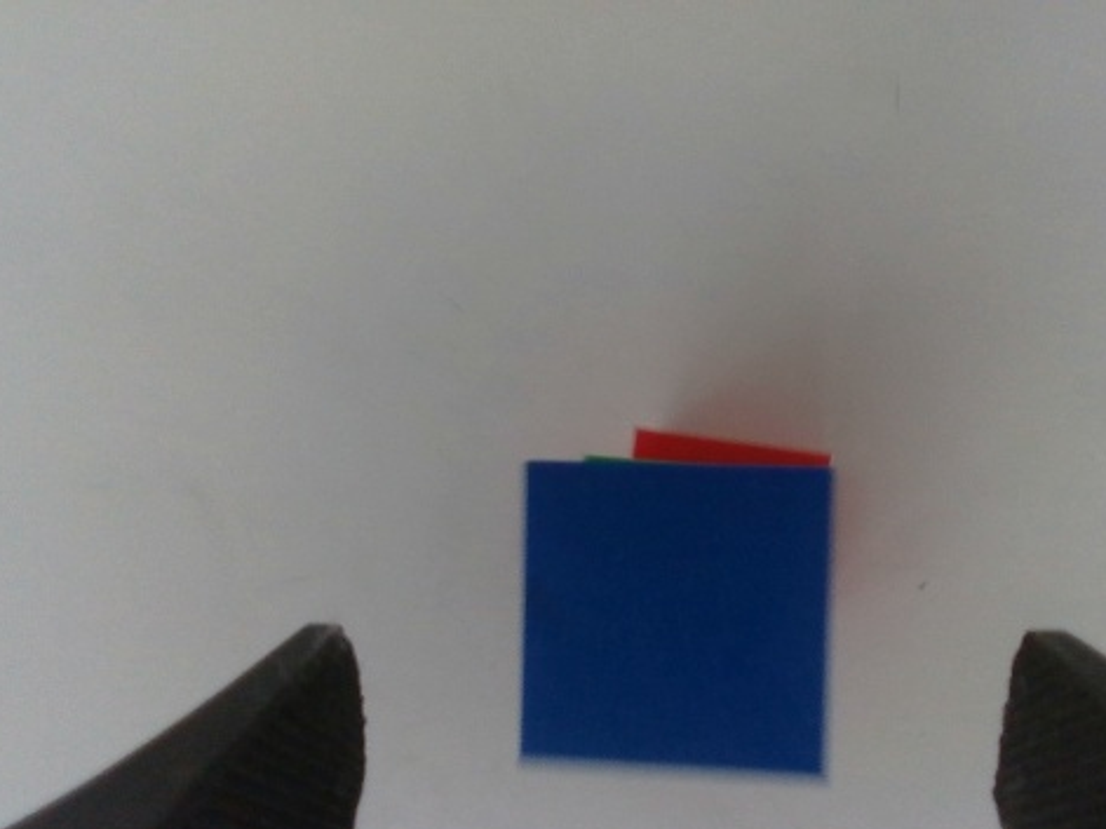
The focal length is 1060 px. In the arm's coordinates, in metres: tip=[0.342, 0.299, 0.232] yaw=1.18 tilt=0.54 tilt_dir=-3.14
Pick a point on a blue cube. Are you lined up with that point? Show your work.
Blue cube: pixel (679, 616)
Spot straight below the gripper: (747, 656)
Gap right in the image: about -0.012 m
Gap up in the image: about 0.007 m
Image right, in the arm's axes = (cos(yaw), sin(yaw)) = (cos(1.18), sin(1.18)) = (0.381, 0.925)
Image up, in the arm's axes = (-sin(yaw), cos(yaw)) = (-0.925, 0.381)
Move = gap right * image right + gap up * image up = -0.012 * (0.381, 0.925) + 0.007 * (-0.925, 0.381) = (-0.011, -0.008) m
Goal = tip + move = (0.342, 0.299) + (-0.011, -0.008) = (0.331, 0.291) m
Distance to move = sqrt((-0.011)^2 + (-0.008)^2) = 0.014 m
Lined up (within 0.02 m)? 0.014 < 0.02, so yes
